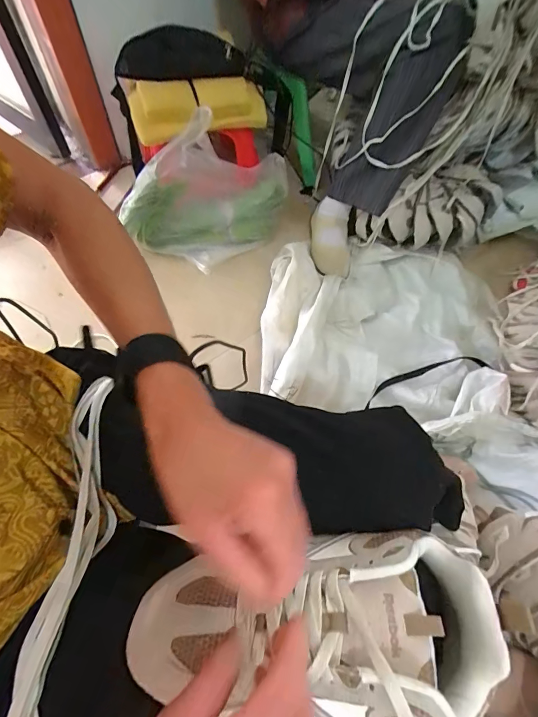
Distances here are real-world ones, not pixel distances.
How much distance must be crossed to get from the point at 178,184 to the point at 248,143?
202mm

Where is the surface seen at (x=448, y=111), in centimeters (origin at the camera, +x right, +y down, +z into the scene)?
(37.6, -51.6, 77.3)

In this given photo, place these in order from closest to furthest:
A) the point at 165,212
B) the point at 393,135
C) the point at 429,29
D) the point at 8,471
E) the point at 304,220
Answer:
the point at 8,471 < the point at 429,29 < the point at 393,135 < the point at 165,212 < the point at 304,220

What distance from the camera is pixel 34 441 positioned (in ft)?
0.975

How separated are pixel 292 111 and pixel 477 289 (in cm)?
63.9

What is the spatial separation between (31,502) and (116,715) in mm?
192

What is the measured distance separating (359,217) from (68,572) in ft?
2.843

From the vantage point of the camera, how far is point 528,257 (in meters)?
0.995

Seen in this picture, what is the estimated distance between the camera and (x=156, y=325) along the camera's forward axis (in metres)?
0.253

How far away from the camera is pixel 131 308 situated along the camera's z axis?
249 mm

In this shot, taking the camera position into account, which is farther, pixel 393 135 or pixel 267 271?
pixel 267 271

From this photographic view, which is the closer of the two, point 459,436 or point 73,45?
point 459,436

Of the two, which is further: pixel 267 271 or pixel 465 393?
pixel 267 271

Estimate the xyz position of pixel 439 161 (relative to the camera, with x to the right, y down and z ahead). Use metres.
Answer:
(0.373, -0.432, 0.810)

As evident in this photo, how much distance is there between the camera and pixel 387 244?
927 millimetres

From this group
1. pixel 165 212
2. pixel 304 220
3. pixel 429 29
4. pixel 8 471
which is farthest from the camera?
pixel 304 220

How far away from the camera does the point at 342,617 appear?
0.814ft

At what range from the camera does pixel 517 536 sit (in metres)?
0.544

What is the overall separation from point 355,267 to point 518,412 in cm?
47.6

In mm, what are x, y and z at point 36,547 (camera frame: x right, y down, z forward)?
(-170, 139, 271)

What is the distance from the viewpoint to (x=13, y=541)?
10.47 inches

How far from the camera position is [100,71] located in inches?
36.94

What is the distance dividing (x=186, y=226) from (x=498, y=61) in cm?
69.4
